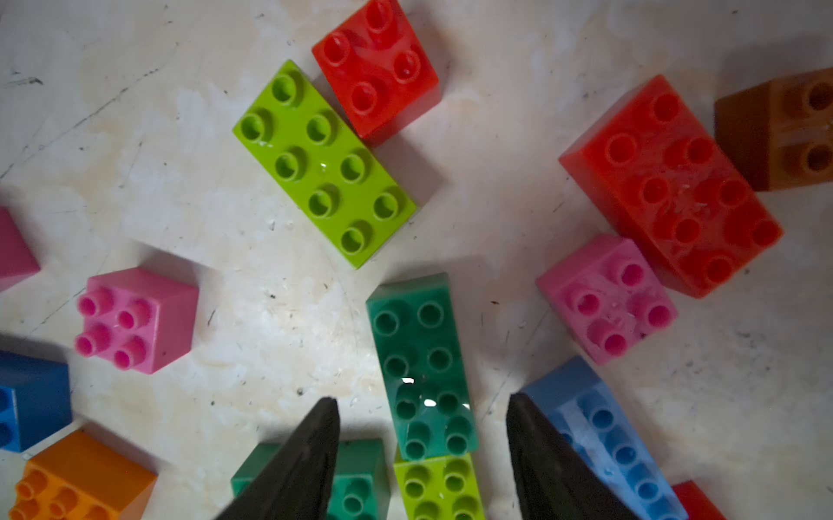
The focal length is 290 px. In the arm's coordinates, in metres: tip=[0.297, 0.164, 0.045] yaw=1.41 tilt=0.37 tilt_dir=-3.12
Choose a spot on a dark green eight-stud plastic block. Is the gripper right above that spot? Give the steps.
Dark green eight-stud plastic block: pixel (419, 342)
Where the gripper would land: (422, 400)
Gap right in the picture ~ -0.001 m
Gap up in the picture ~ 0.020 m
Picture right, in the arm's axes = (cos(yaw), sin(yaw)) = (cos(1.41), sin(1.41)) = (0.160, 0.987)
Picture up, in the arm's axes = (-sin(yaw), cos(yaw)) = (-0.987, 0.160)
Move = gap right * picture right + gap up * picture up = -0.001 * (0.160, 0.987) + 0.020 * (-0.987, 0.160) = (-0.020, 0.002) m
Goal = tip + move = (0.297, 0.164) + (-0.020, 0.002) = (0.277, 0.166) m
Length of the move = sqrt((-0.020)**2 + 0.002**2) = 0.02010 m
Lined up (within 0.02 m)? 0.02010 >= 0.02, so no
